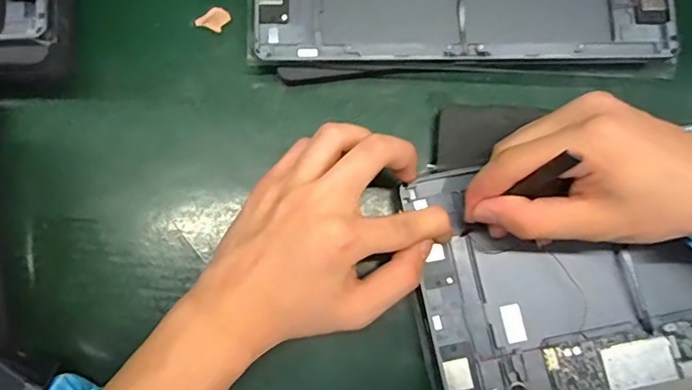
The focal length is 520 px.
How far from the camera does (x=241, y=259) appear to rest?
27.3cm

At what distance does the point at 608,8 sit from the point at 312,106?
0.639 ft

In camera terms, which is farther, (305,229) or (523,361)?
(523,361)

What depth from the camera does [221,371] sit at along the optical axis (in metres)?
0.265

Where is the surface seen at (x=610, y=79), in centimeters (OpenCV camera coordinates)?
(16.0, -7.0, 33.6)

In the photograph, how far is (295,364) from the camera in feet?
1.005

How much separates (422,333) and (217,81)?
0.646 ft

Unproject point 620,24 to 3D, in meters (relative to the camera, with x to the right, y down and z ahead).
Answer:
(0.168, -0.106, 0.341)

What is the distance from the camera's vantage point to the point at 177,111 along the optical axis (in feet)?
1.055

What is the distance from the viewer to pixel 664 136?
0.859 feet

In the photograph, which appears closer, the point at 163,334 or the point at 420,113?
the point at 163,334

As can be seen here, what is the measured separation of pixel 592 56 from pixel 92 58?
1.016 feet

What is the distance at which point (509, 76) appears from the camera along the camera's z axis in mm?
338

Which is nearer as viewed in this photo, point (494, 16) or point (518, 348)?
point (518, 348)

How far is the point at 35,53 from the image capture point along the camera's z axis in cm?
26.4

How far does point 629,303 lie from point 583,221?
8.0 centimetres

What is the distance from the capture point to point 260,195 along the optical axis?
285 mm

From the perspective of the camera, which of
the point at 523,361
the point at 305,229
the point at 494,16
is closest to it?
the point at 305,229

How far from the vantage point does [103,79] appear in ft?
1.045

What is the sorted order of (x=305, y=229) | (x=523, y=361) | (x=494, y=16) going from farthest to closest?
(x=494, y=16)
(x=523, y=361)
(x=305, y=229)

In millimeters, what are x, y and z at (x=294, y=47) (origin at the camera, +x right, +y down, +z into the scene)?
(-33, -90, 318)

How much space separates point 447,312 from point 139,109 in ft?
0.734

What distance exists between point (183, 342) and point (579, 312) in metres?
0.219
